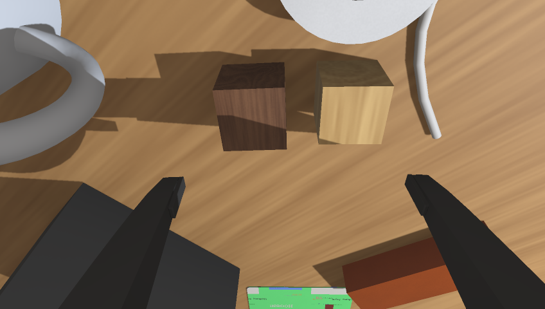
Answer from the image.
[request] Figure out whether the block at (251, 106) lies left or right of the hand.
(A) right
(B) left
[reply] (B)
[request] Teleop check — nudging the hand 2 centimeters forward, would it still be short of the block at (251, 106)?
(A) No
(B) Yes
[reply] (A)
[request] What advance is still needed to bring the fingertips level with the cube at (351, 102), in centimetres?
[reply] 0.6 centimeters
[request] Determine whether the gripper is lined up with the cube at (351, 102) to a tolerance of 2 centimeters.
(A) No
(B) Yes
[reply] (A)
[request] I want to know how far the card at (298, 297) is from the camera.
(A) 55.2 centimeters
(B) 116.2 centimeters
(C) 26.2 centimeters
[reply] (C)
